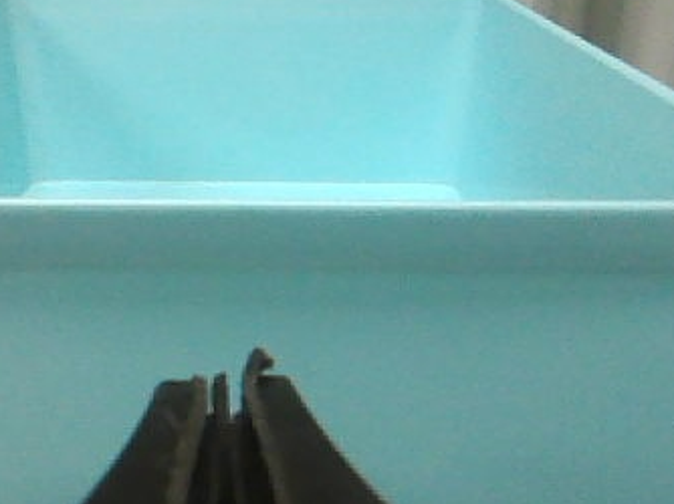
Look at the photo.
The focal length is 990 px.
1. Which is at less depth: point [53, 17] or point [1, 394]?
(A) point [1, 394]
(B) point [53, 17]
(A) point [1, 394]
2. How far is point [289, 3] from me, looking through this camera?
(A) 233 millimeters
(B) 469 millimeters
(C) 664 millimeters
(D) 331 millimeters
(B) 469 millimeters
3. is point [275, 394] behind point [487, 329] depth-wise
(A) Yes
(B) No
(B) No
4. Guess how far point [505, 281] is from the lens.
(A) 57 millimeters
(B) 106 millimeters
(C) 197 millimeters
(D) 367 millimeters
(C) 197 millimeters
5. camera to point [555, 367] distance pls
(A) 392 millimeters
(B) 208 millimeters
(B) 208 millimeters
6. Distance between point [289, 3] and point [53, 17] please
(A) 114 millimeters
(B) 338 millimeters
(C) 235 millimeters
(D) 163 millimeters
(A) 114 millimeters
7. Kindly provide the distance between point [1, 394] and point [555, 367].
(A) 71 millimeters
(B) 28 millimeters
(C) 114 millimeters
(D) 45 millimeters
(C) 114 millimeters
